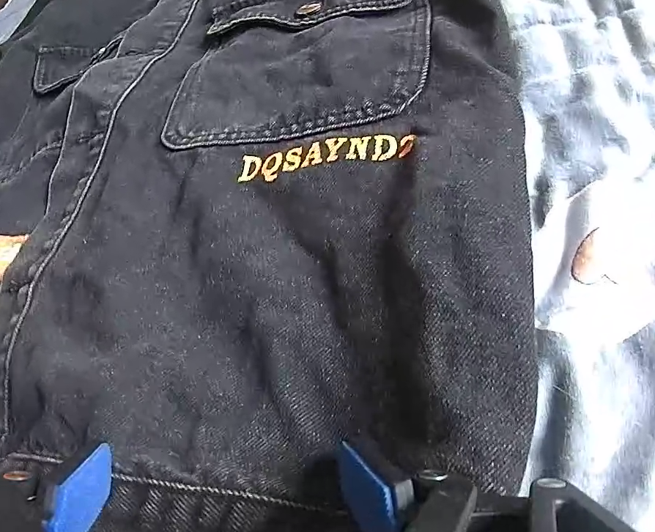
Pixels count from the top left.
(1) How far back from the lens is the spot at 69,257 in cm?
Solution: 24
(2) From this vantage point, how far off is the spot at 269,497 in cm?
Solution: 16
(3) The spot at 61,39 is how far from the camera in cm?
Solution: 43
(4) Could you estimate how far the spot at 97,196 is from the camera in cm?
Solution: 27
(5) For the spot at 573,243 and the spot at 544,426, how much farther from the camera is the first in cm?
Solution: 4
